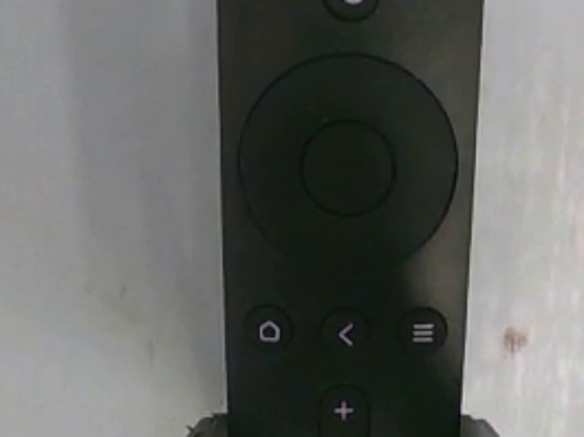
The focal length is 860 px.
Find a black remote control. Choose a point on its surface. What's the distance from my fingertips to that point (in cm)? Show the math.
Where the fingertips would meet: pixel (349, 420), depth ≈ 14.9 cm
Black remote control: pixel (349, 14), depth ≈ 12.2 cm
Forward = object depth - fingertip depth = 12.2 - 14.9 = -2.7 cm
Right of the fingertips ≈ 0.0 cm
Down from the fingertips ≈ -6.1 cm
Total distance = √(forward² + right² + down²) = √((-2.7)² + 0.0² + (-6.1)²) = 6.7 cm
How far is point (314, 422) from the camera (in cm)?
14.0
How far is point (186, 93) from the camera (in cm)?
14.2
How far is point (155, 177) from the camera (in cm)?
14.6
